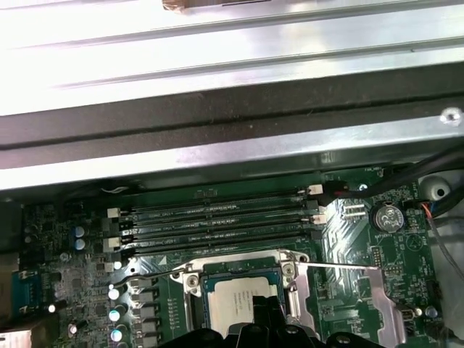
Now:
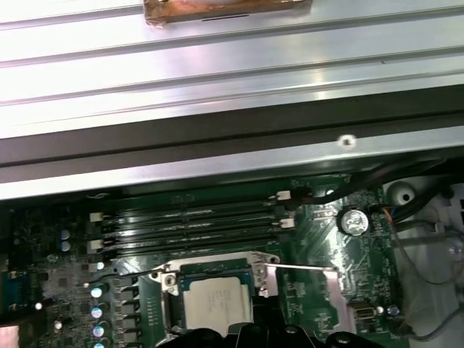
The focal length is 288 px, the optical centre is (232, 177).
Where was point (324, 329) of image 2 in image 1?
[357, 332]
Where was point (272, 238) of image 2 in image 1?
[301, 236]
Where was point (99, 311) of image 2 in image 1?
[117, 314]
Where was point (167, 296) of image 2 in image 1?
[189, 297]
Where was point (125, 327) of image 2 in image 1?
[144, 331]
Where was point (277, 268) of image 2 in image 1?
[308, 267]
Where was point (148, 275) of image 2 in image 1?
[169, 275]
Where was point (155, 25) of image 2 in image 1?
[173, 9]
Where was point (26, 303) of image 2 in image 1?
[38, 305]
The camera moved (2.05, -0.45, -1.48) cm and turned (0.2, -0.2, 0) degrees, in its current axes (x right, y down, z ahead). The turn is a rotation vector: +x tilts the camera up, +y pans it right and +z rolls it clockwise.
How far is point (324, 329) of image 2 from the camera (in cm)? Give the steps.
Match in image 1: (357, 332)
Lens distortion: small
With the camera's turn undone = (357, 332) rotated by (-0.2, 0.2, 0) degrees = (358, 334)
Parallax in x = 358 - 324 = 34 px
Pixels from centre = 358 - 232 = 126 px
Depth = (focal length · move right - pixels from centre · move ahead) / parallax = (288 · 2.05 - 126 · (-1.48)) / 34 = (590.4 - (-186.48)) / 34 = 776.88 / 34 = 22.8 cm
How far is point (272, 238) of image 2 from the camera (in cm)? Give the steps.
Match in image 1: (301, 236)
Lens distortion: small
With the camera's turn undone = (301, 236) rotated by (-0.2, 0.2, 0) degrees = (302, 237)
Parallax in x = 302 - 272 = 30 px
Pixels from centre = 302 - 232 = 70 px
Depth = (focal length · move right - pixels from centre · move ahead) / parallax = (288 · 2.05 - 70 · (-1.48)) / 30 = (590.4 - (-103.6)) / 30 = 694 / 30 = 23.1 cm
